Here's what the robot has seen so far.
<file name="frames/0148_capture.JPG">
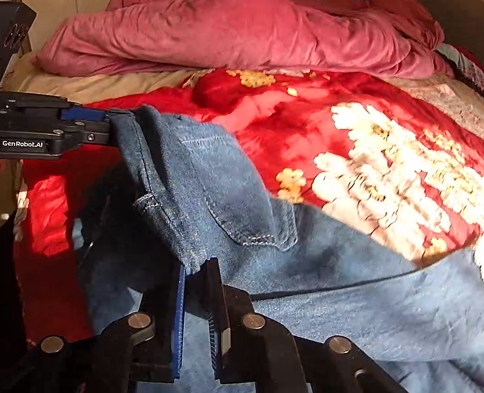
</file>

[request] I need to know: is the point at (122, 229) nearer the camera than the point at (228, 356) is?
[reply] no
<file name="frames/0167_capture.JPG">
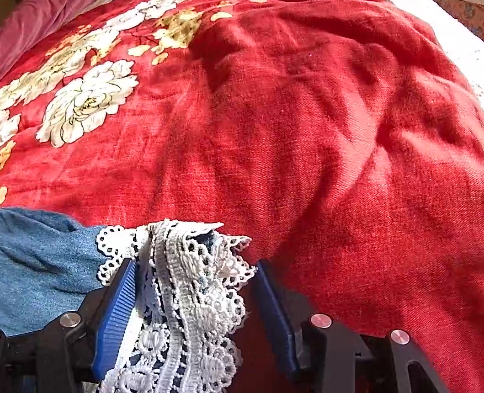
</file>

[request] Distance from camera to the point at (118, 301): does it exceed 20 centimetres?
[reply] no
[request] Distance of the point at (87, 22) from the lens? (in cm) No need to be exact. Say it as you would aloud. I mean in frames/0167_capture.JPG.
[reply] forty-one centimetres
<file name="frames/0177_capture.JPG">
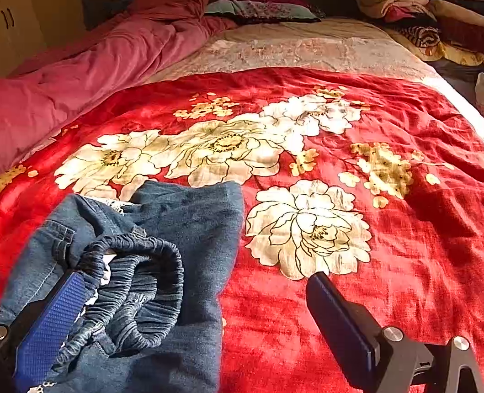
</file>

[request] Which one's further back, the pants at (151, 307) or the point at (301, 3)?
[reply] the point at (301, 3)
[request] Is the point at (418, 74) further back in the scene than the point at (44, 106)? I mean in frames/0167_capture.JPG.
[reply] no
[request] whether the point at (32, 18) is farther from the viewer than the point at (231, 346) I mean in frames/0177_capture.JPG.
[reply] yes
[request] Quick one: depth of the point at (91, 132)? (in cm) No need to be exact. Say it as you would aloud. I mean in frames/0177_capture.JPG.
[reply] forty-two centimetres
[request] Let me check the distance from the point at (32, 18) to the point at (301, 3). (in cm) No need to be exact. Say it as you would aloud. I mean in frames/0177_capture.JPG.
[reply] two hundred fifty-four centimetres
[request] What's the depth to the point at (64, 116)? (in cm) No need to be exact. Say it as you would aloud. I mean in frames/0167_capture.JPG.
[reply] twenty-one centimetres
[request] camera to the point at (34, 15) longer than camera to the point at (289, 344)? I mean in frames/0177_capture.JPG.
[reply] yes
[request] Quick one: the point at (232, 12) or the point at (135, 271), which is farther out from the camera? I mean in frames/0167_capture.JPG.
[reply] the point at (232, 12)
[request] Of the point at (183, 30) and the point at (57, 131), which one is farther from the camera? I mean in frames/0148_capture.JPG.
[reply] the point at (183, 30)
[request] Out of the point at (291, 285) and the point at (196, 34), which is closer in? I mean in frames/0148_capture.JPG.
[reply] the point at (291, 285)
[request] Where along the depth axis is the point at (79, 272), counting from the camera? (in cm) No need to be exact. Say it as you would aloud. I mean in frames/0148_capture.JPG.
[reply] eighteen centimetres
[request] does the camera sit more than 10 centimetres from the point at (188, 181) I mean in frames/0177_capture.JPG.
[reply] yes
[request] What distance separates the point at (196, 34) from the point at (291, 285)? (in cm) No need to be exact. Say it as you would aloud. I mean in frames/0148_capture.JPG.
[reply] forty-six centimetres
